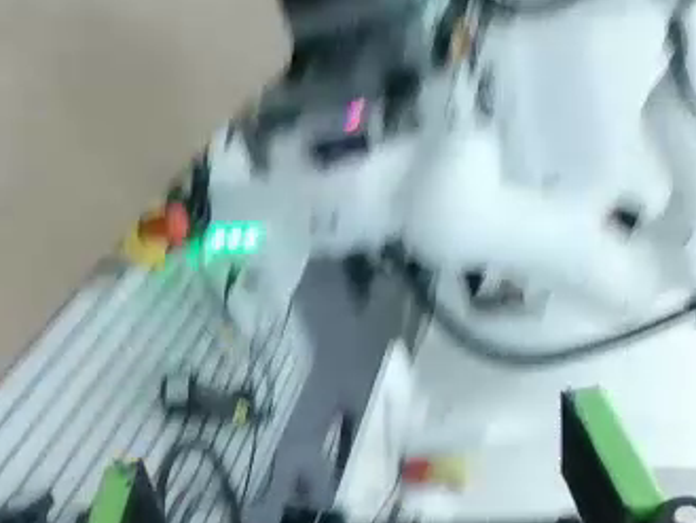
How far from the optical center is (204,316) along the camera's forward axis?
106.4 centimetres

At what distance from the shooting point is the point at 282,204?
1.062m

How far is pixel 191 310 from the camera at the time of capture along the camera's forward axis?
1035mm

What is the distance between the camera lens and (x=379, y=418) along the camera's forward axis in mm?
1371

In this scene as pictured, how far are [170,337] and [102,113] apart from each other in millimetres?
393

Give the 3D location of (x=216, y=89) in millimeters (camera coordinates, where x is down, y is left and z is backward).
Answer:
(-202, 155, -874)

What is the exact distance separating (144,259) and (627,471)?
0.841m

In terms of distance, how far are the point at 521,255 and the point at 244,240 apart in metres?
0.387

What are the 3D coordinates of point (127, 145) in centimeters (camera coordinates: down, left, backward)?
(-11.0, 21.1, -70.2)

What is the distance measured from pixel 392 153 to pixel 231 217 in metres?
0.252

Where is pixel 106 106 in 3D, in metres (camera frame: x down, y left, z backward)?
(-0.142, 0.223, -0.671)

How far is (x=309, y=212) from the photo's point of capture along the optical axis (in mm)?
1047

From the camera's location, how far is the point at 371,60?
3138 millimetres

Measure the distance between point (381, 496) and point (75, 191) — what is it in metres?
0.921

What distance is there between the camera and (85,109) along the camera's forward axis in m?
0.641

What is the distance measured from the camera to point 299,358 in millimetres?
1349

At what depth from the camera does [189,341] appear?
1022 millimetres

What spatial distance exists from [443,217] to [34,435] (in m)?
0.543
